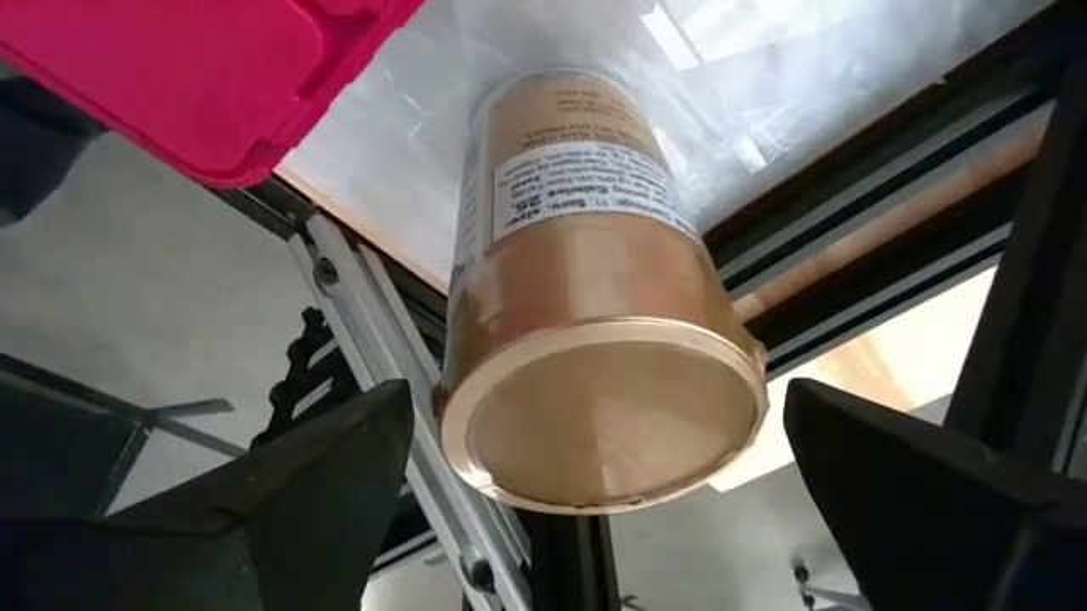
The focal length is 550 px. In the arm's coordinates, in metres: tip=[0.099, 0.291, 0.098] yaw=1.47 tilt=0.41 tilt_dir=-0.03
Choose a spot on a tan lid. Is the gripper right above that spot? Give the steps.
Tan lid: pixel (608, 408)
Where the gripper would land: (607, 399)
Gap right in the image ≈ 0.000 m
Gap up in the image ≈ 0.004 m
Image right, in the arm's axes = (cos(yaw), sin(yaw)) = (cos(1.47), sin(1.47)) = (0.101, 0.995)
Image up, in the arm's axes = (-sin(yaw), cos(yaw)) = (-0.995, 0.101)
Move = gap right × image right + gap up × image up = 0.000 × (0.101, 0.995) + 0.004 × (-0.995, 0.101) = (-0.004, 0.000) m
Goal = tip + move = (0.099, 0.291) + (-0.004, 0.000) = (0.095, 0.291) m
Length of the move = √((-0.004)² + 0.000²) = 0.004 m
Lined up (within 0.02 m)? 0.004 < 0.02, so yes
